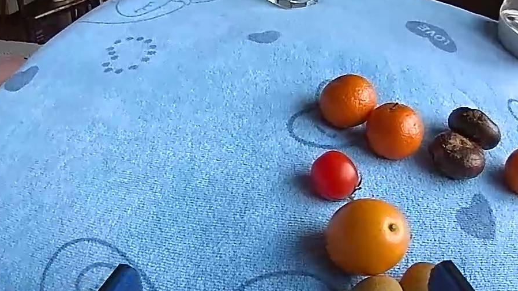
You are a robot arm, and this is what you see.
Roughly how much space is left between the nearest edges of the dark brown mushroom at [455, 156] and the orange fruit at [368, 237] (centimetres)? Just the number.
8.3
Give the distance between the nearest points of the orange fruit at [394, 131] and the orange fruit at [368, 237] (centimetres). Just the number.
7.3
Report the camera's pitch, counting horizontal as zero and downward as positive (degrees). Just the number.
44
